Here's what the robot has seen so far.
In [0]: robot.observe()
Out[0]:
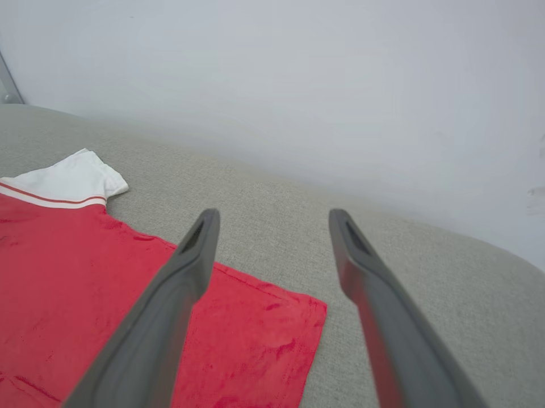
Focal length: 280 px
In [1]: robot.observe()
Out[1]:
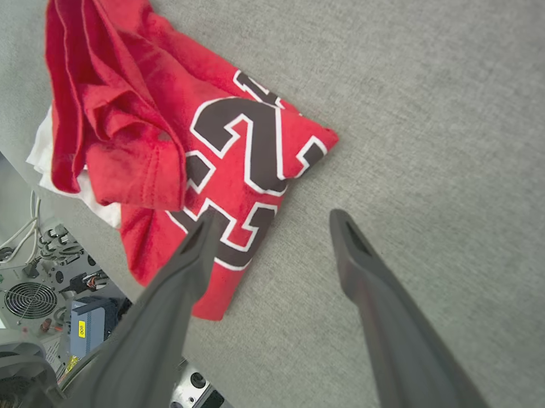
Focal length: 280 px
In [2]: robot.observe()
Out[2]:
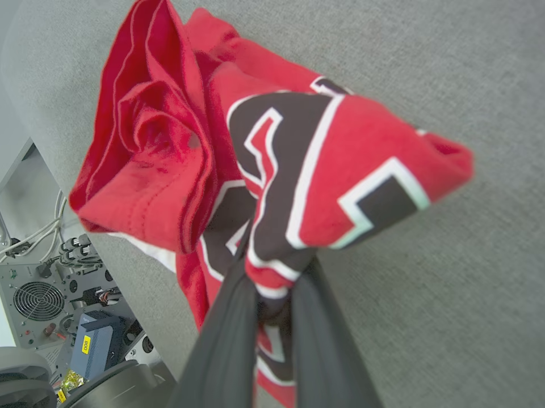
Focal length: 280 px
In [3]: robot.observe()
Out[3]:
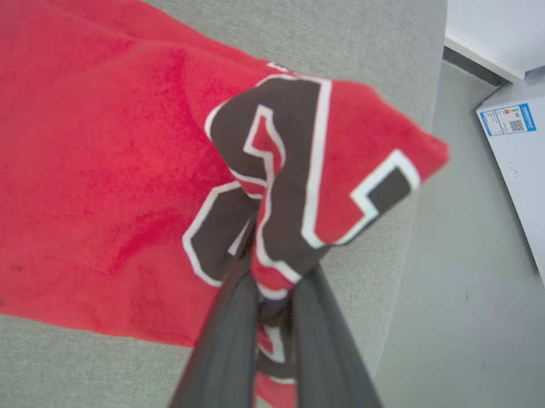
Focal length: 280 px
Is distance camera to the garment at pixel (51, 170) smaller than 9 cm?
No
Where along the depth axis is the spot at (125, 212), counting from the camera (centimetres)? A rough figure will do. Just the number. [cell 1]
17
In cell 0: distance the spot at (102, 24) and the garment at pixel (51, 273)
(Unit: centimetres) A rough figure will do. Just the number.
59
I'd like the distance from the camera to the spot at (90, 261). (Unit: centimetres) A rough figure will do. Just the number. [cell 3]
15
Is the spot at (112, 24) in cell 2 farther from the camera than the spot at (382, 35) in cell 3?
Yes
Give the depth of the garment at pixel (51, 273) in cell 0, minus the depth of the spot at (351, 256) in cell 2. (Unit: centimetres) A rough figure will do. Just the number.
12
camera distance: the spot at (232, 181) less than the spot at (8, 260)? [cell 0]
No
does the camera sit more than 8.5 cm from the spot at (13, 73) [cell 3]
Yes
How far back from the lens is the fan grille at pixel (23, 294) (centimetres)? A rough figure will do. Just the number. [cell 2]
70
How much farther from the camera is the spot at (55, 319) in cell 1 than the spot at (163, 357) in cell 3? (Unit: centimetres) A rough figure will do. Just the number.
54
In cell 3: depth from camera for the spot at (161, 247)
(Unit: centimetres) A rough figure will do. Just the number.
16
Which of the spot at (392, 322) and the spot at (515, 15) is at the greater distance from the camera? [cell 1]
spot at (515, 15)
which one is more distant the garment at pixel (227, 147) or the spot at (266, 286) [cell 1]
spot at (266, 286)
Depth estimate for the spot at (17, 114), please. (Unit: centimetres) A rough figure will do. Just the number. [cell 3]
14
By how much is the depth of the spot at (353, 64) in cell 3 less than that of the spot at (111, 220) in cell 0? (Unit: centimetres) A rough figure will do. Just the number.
12
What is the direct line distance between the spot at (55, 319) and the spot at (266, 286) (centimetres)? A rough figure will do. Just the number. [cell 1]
84
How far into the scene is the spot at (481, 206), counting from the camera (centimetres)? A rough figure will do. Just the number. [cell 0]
53
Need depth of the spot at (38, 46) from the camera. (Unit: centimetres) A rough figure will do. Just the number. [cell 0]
71
